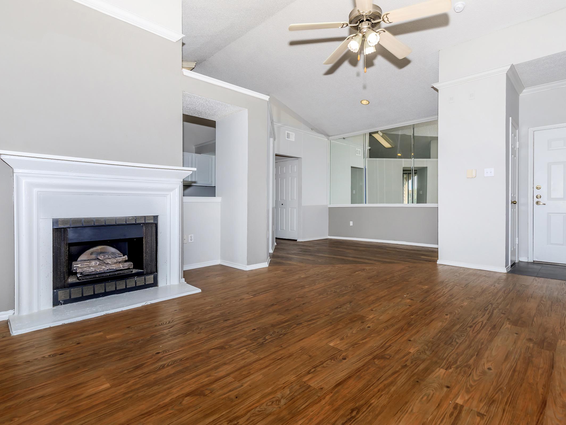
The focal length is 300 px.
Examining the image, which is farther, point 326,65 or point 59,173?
point 326,65

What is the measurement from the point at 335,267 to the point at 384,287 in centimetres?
108

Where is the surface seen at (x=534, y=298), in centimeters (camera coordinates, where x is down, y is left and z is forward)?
(78, -225, 262)

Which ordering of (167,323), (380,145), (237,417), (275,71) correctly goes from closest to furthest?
(237,417)
(167,323)
(275,71)
(380,145)

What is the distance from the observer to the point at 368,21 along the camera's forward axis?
2.56 m

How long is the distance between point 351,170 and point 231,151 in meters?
4.06

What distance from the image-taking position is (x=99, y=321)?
2.16m

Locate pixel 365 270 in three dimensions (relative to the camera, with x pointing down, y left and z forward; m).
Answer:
(0.74, -1.06, 3.78)

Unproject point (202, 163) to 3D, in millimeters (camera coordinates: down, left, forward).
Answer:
(-1019, 1669, 6222)

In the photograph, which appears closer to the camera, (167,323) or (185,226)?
(167,323)

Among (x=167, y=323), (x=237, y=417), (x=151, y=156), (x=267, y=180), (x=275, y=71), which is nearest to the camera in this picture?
(x=237, y=417)

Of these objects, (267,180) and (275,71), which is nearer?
(267,180)

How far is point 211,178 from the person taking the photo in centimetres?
641

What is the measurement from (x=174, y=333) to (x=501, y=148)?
4.12 meters

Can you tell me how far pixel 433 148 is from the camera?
5956 millimetres

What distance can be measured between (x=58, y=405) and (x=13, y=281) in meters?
1.53

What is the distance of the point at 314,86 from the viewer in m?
5.51

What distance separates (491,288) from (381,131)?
4.62 m

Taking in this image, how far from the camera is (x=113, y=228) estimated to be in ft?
8.86

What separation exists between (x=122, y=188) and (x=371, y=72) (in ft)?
13.5

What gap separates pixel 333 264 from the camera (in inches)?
165

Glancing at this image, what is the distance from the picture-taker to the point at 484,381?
1392mm

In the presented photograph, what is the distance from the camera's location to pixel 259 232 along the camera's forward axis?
400cm
